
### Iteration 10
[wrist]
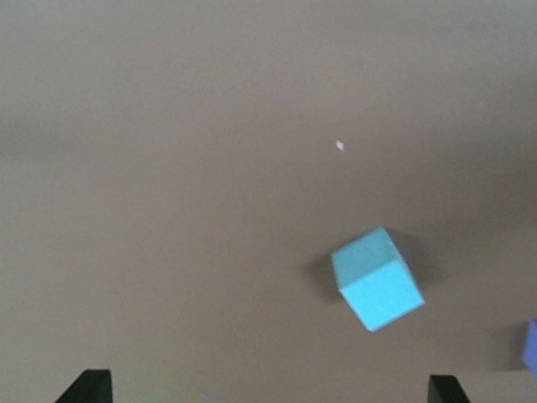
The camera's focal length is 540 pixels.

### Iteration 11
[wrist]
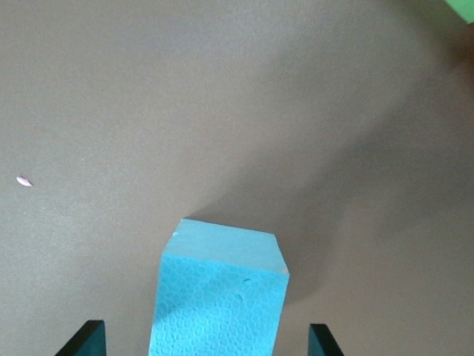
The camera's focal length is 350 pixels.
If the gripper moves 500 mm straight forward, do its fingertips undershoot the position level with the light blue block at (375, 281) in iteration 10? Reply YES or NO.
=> NO.
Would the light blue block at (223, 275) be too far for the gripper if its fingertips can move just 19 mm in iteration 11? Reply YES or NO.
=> YES.
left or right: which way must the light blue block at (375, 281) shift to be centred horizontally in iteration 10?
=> Left.
